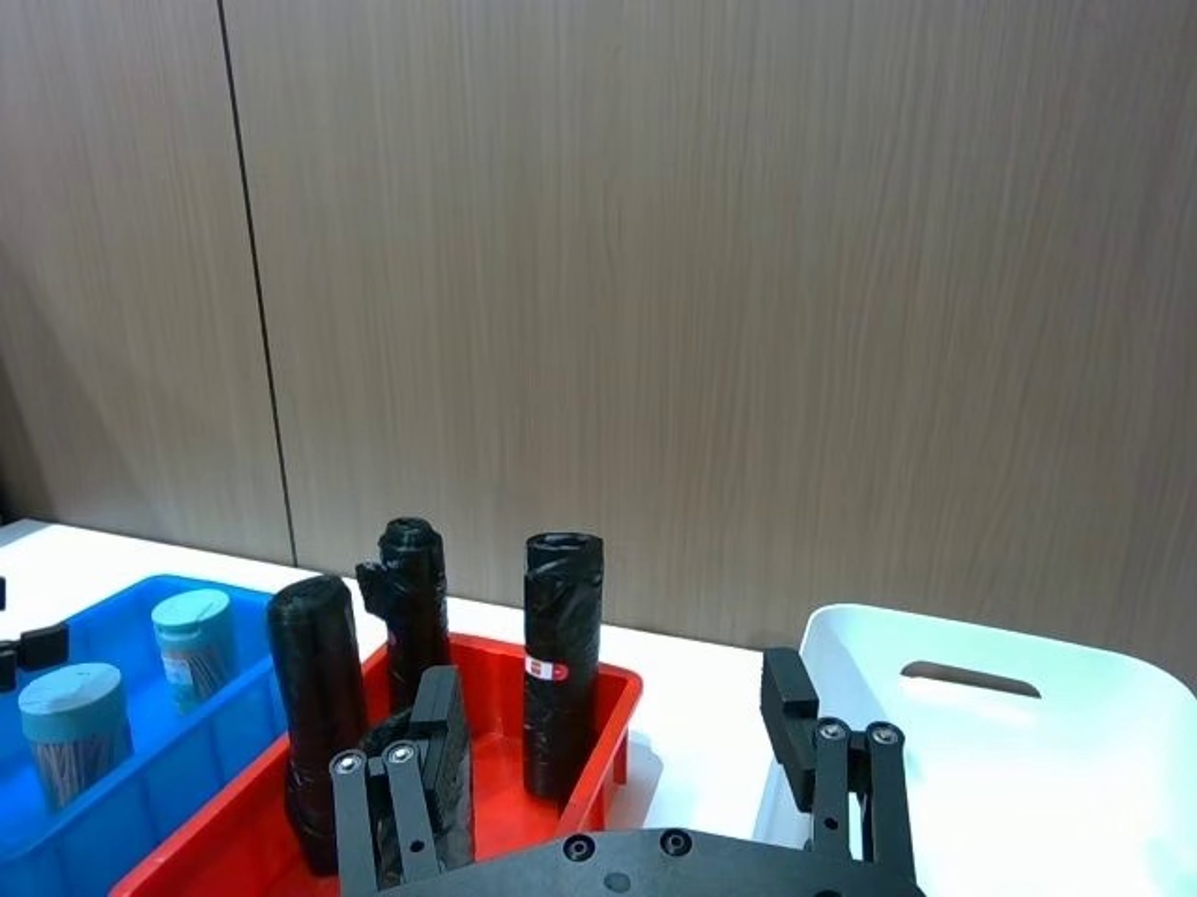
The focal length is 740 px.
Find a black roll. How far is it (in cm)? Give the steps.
Pixel: (563, 580)
Opposite edges: (560, 800), (565, 533)
Apparent size = √((565 − 560)² + (800 − 533)²) = 267 px
True size ≈ 16.4 cm
Distance = focal length × true size / apparent size = 740 × 16.4 / 267 = 45.5 cm
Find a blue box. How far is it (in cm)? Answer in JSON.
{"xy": [81, 849], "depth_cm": 35.5}
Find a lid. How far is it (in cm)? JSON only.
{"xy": [193, 612], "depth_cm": 50.2}
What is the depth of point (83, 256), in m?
0.703
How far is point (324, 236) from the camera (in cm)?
62.8
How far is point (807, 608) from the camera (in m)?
0.598
